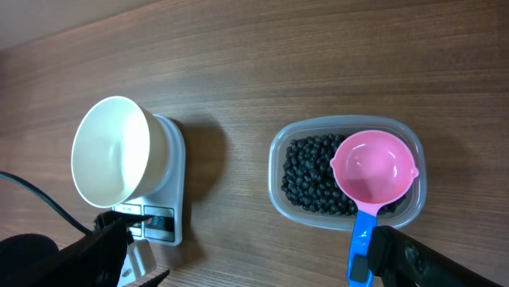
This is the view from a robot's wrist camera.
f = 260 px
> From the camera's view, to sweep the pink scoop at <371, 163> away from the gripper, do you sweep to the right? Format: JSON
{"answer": "yes"}
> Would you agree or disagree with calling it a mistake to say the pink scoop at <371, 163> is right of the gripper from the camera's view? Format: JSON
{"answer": "disagree"}
